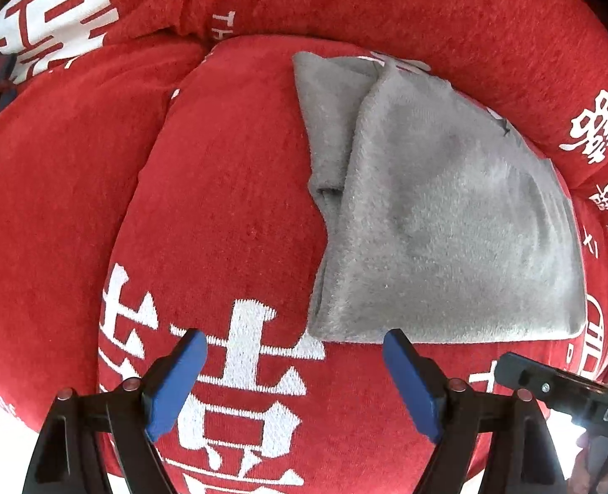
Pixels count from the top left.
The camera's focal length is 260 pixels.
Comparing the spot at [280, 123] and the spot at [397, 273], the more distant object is the spot at [280, 123].
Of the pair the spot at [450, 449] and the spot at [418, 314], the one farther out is the spot at [418, 314].
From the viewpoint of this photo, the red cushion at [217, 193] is 17.3 centimetres away.
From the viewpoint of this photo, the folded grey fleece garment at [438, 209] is 17.5 centimetres away.
